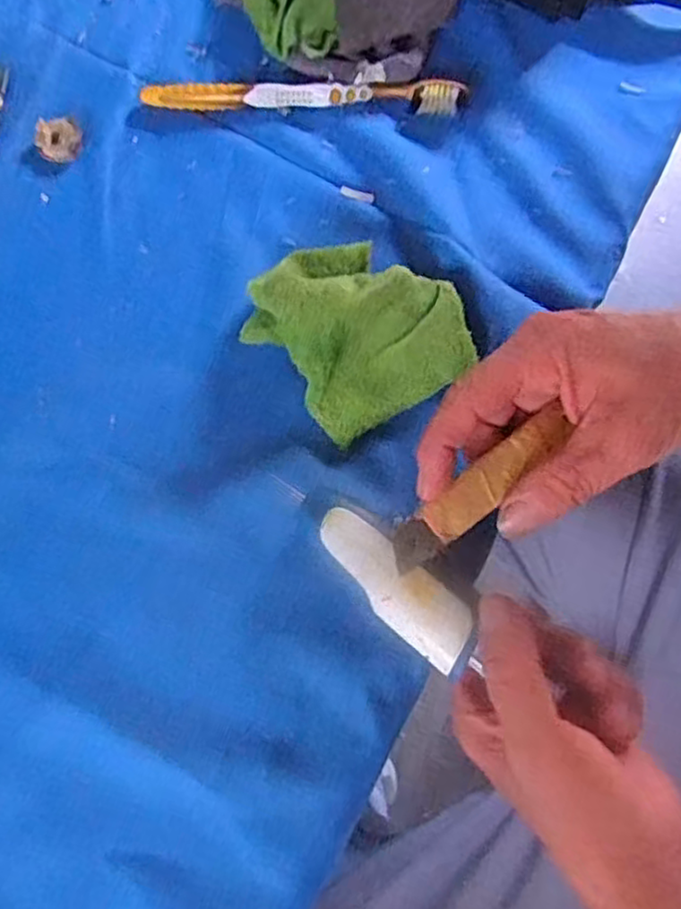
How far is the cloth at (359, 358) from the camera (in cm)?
33.8
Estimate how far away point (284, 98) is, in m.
0.39
